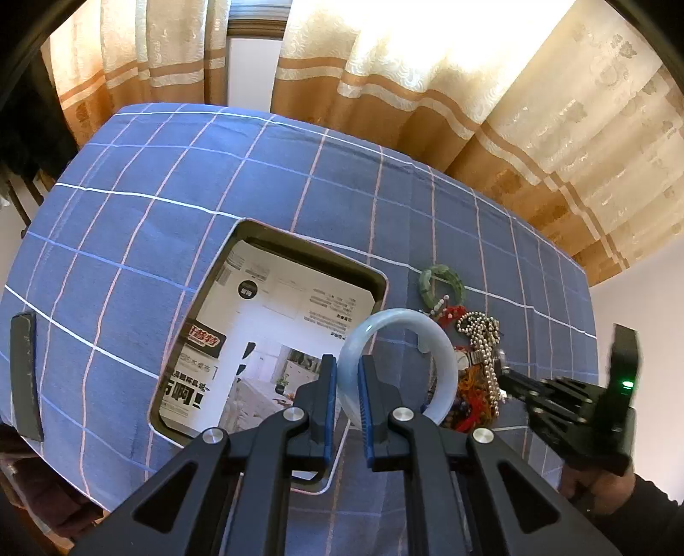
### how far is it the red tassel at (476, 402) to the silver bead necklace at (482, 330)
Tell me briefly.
The red tassel at (476, 402) and the silver bead necklace at (482, 330) are 9.7 cm apart.

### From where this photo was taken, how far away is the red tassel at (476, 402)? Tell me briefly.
The range from the camera to the red tassel at (476, 402) is 24.5 cm.

